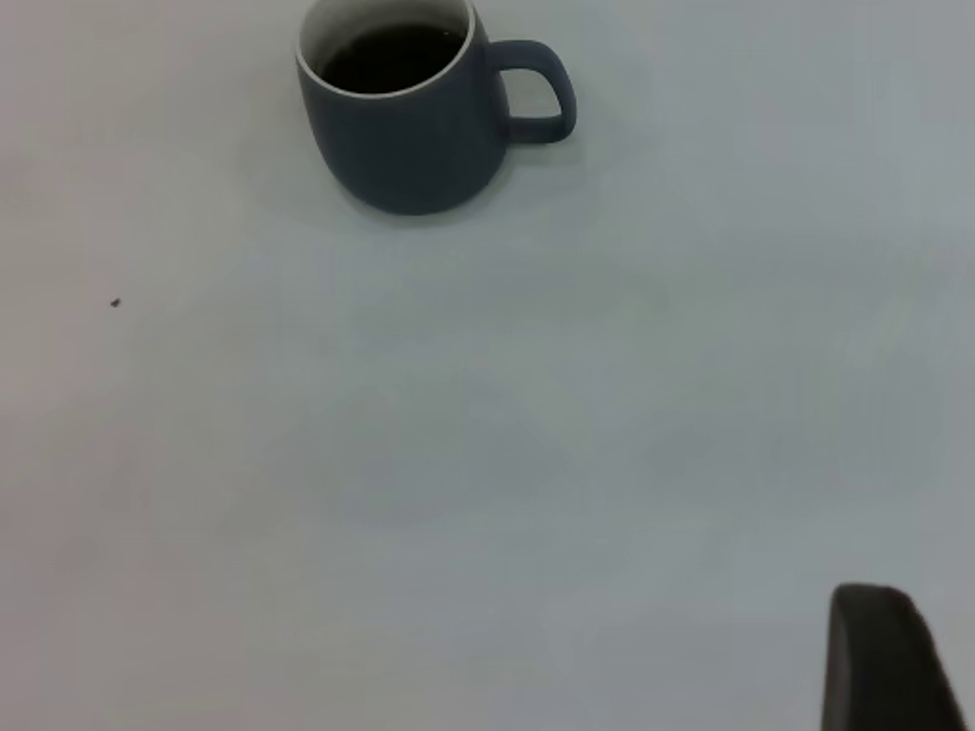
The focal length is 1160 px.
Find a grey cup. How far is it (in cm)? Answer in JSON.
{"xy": [405, 119], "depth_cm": 51.6}
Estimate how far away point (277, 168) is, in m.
0.595
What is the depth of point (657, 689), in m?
0.459
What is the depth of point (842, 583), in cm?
47.7
